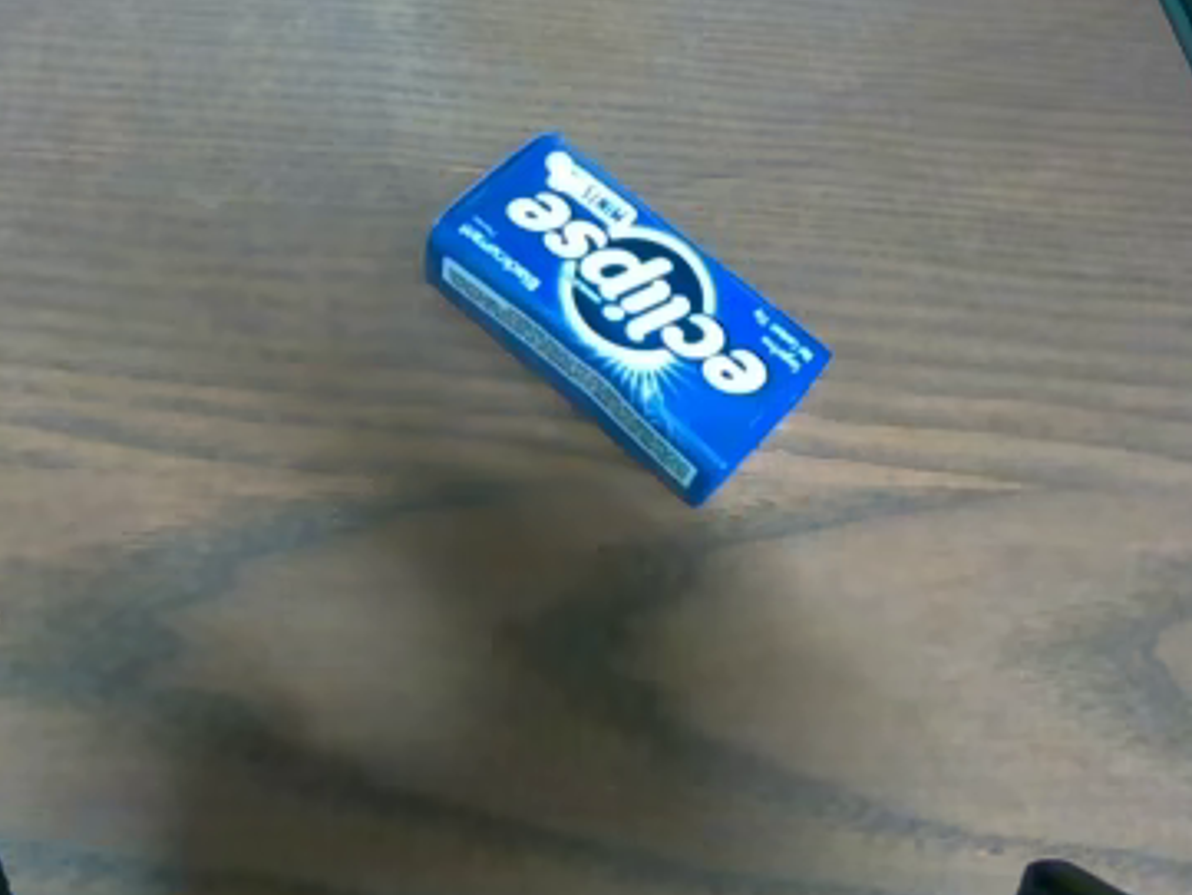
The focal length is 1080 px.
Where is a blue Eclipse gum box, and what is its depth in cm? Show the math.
Pixel: (612, 305)
Edges: (477, 186), (768, 435)
Span in the image = √((768 − 477)² + (435 − 186)²) = 383 px
Actual span ≈ 7.7 cm
Distance from the camera = focal length × actual span / span in the image = 1080 × 7.7 / 383 = 21.7 cm
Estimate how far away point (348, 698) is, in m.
0.202
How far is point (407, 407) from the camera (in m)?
0.224
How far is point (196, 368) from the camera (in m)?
0.224
